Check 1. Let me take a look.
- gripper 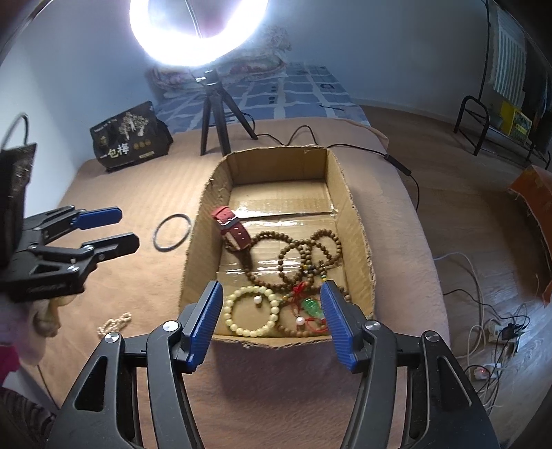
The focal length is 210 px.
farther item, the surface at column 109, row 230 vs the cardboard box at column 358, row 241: The surface at column 109, row 230
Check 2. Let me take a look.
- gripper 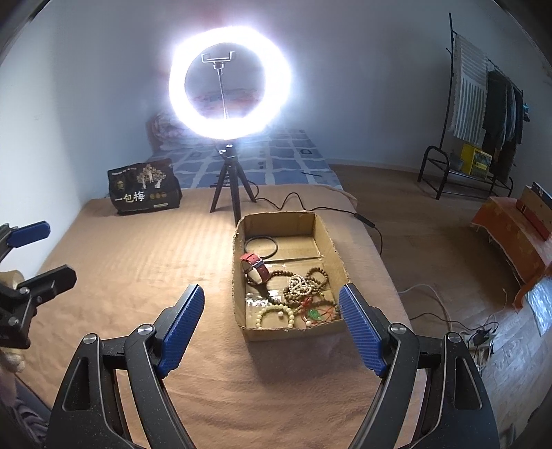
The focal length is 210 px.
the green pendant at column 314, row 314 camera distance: 0.32 metres
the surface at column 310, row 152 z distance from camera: 1.06 metres
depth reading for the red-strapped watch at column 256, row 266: 0.35 metres
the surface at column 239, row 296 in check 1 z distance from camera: 0.23 metres
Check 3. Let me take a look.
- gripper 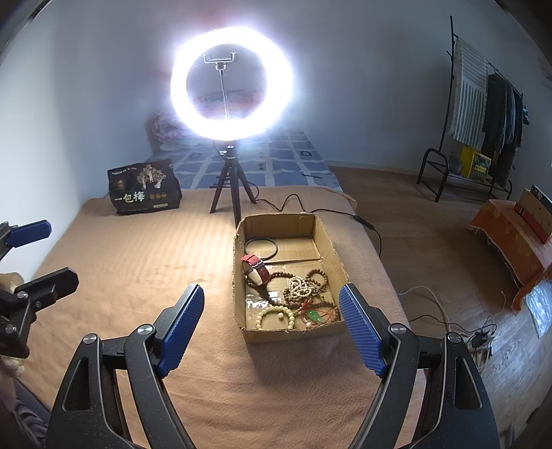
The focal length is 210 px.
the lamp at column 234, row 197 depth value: 0.51 metres
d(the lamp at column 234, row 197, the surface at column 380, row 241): 0.79 metres
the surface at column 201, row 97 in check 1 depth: 0.81 metres
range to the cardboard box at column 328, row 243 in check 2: 0.40 metres
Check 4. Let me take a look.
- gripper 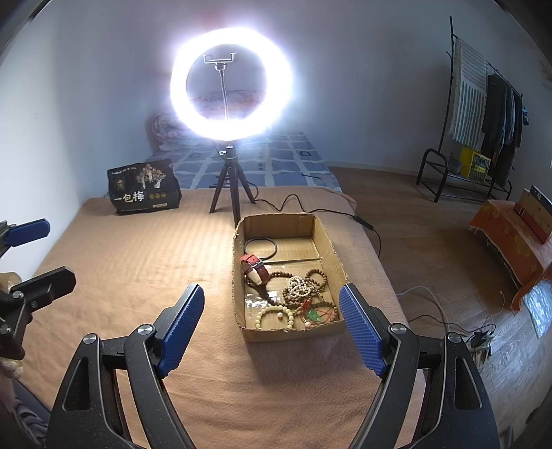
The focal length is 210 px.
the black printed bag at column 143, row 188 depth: 0.55 metres
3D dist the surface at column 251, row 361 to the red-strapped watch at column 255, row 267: 0.15 metres
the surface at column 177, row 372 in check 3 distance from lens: 0.24 metres
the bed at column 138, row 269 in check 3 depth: 0.40 metres
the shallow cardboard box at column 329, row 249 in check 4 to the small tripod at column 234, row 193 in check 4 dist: 0.26 metres
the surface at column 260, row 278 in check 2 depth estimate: 0.38 metres
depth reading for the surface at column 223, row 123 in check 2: 0.42 metres
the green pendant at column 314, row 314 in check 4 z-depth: 0.32 metres
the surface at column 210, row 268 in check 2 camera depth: 0.42 metres
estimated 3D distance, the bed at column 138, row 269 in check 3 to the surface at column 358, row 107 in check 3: 1.83 metres
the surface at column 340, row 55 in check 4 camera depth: 1.18 metres
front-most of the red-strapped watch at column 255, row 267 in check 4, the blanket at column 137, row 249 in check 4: The red-strapped watch
